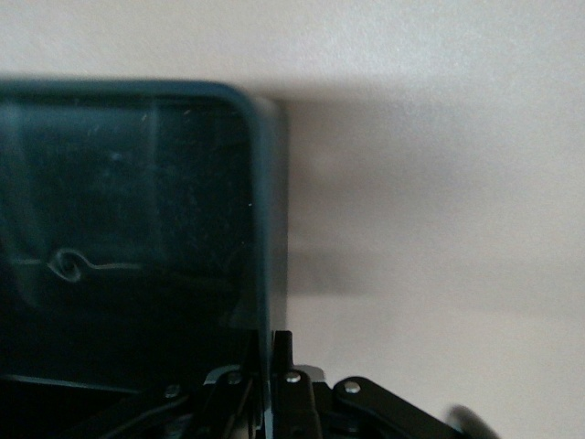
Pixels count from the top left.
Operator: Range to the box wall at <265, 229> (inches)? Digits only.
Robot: 5.0
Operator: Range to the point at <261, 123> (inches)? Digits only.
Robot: 4.8
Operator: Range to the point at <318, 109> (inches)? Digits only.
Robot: 7.4
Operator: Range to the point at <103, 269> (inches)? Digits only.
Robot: 8.9
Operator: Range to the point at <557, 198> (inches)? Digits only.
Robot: 7.5
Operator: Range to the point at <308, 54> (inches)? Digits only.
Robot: 7.1
